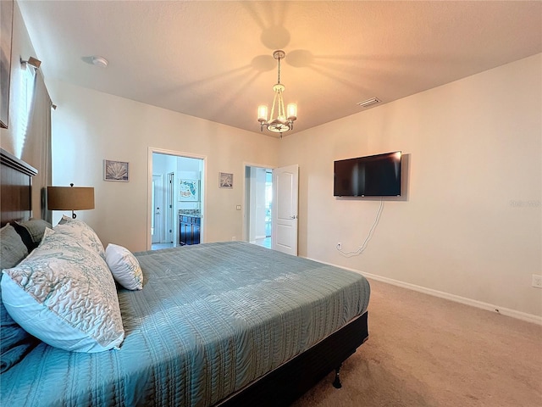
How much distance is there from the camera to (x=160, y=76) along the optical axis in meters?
2.71

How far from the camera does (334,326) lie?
1391mm

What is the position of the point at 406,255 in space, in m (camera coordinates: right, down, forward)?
(1.96, 0.76, 3.17)

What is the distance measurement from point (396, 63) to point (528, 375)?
2.92m

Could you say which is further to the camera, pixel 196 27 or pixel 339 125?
pixel 339 125

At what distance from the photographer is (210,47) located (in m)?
2.18

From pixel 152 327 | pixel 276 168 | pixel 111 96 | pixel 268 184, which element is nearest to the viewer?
pixel 152 327

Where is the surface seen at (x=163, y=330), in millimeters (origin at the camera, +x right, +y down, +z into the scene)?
(-459, 538, 929)

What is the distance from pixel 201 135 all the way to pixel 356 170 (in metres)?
2.87

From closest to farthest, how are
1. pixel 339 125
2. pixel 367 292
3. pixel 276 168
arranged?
pixel 367 292 → pixel 339 125 → pixel 276 168

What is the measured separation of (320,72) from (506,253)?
9.55ft

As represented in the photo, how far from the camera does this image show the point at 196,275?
1601 millimetres

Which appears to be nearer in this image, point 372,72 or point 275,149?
point 372,72

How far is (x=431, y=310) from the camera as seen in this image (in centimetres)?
248

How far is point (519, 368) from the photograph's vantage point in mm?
1634

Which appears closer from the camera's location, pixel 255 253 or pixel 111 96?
pixel 255 253

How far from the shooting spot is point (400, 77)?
2.68 m

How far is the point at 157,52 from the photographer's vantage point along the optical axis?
89.5 inches

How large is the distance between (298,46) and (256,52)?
0.44 m

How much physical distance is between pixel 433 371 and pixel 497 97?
2920mm

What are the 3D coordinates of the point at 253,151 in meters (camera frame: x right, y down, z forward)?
(-0.38, -1.15, 4.85)

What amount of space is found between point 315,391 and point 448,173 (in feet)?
9.59

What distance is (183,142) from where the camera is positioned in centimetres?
390
